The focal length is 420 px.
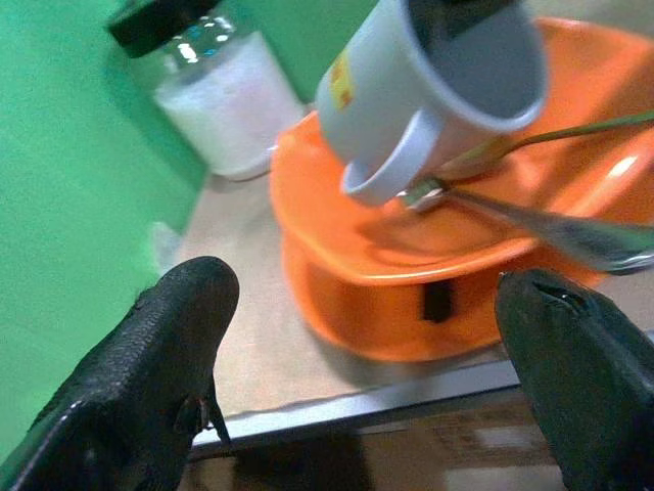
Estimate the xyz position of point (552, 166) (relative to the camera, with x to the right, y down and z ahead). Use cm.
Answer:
(11.3, -4.0, 20.9)

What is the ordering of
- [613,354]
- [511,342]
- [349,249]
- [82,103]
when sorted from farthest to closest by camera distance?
[82,103] > [349,249] > [511,342] > [613,354]

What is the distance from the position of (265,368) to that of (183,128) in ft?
0.716

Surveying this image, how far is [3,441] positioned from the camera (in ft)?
0.738

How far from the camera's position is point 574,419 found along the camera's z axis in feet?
0.230

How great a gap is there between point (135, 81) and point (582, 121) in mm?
339

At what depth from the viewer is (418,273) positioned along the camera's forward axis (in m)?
0.145

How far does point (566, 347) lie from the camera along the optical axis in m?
0.072

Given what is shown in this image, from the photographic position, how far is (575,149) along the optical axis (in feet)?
0.637

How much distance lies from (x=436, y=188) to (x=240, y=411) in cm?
16.5

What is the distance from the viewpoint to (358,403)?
20.0 cm

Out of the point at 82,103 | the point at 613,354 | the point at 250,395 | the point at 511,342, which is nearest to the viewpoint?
the point at 613,354

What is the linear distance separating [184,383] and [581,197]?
15.5 cm

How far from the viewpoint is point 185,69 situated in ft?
1.016

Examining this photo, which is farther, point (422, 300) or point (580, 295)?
point (422, 300)

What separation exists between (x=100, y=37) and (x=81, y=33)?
0.64 inches

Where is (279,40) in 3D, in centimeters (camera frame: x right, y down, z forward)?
(-4.8, -19.2, 38.5)

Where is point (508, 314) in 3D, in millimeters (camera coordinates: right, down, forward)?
(40, 16, 93)

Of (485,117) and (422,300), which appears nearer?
(485,117)

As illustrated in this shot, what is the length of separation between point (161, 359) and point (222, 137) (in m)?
0.308

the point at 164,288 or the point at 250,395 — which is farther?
the point at 250,395

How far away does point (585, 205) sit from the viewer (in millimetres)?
153

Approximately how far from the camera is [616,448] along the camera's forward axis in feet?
0.199
